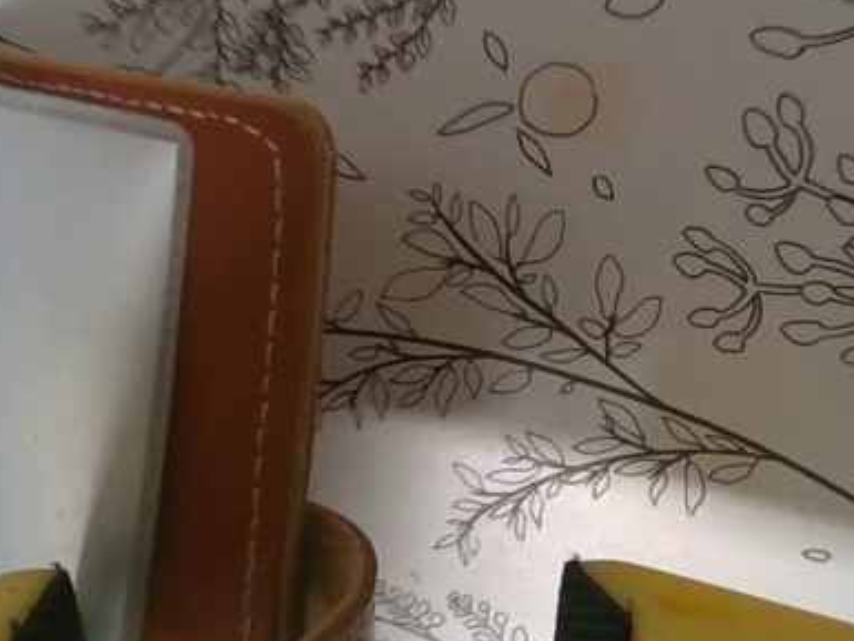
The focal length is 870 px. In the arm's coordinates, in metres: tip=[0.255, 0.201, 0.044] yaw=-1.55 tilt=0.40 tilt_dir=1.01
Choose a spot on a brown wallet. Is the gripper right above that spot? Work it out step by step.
Brown wallet: at (256, 639)
Spot straight below the gripper: (334, 581)
Offset right in the picture ≈ -0.008 m
Offset up in the picture ≈ -0.008 m
Picture right, in the arm's axes = (cos(yaw), sin(yaw)) = (cos(-1.55), sin(-1.55)) = (0.021, -1.000)
Picture up, in the arm's axes = (-sin(yaw), cos(yaw)) = (1.000, 0.021)
Move = offset right * picture right + offset up * picture up = -0.008 * (0.021, -1.000) + (-0.008) * (1.000, 0.021) = (-0.008, 0.008) m
Goal = tip + move = (0.255, 0.201) + (-0.008, 0.008) = (0.247, 0.209) m
Length of the move = sqrt((-0.008)^2 + 0.008^2) = 0.011 m
Lined up (within 0.02 m)? 0.011 < 0.02, so yes
